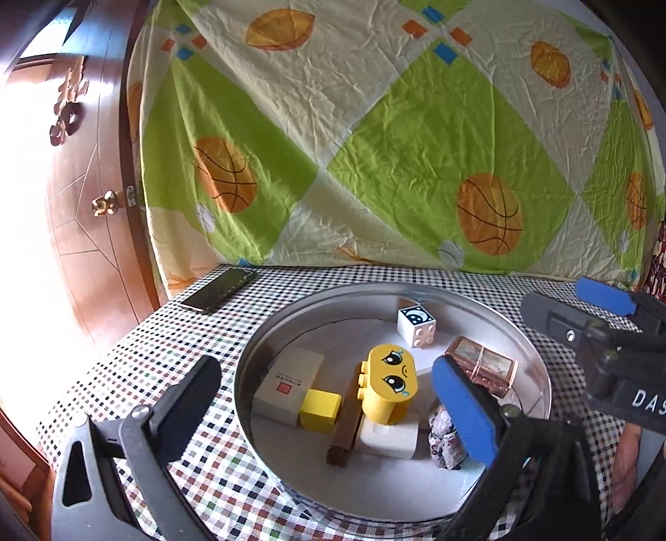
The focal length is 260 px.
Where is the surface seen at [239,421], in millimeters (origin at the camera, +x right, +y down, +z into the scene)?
(-54, 86, 137)

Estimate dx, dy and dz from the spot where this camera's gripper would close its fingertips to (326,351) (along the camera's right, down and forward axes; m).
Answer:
(0.001, 0.042, 0.152)

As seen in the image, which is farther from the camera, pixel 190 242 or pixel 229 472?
pixel 190 242

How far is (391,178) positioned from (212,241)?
0.394 m

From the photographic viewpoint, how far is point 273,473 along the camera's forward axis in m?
0.106

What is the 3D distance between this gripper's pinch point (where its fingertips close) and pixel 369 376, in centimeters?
6.7

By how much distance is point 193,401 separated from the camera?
0.077 m

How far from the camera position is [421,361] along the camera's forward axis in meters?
0.259

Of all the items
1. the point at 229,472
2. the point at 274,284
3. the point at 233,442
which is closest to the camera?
the point at 229,472

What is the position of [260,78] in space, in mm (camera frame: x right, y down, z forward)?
(-118, -376, 340)

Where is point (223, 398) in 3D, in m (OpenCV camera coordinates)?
(-0.105, 0.116, 0.227)

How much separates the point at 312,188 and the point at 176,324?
336 mm

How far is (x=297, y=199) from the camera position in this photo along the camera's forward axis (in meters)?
0.457

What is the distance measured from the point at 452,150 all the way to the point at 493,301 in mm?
268

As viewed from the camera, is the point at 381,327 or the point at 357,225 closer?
the point at 381,327

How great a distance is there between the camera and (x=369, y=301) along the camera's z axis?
310 millimetres

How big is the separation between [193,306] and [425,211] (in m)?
0.436

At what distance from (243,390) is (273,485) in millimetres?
83

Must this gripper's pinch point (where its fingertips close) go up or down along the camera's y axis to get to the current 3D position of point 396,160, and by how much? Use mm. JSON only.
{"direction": "up", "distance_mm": 245}

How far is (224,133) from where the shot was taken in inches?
15.79

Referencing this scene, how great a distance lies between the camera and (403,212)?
1.420 feet

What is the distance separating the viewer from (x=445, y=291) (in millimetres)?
277

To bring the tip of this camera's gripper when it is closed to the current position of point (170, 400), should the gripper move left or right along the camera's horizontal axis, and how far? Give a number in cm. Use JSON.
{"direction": "left", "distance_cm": 5.2}

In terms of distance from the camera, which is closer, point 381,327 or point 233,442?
point 233,442

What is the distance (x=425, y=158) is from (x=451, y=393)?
1.322 ft

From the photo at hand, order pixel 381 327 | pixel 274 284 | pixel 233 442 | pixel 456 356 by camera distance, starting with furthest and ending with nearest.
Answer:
pixel 274 284
pixel 381 327
pixel 456 356
pixel 233 442

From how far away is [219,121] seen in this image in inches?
15.33
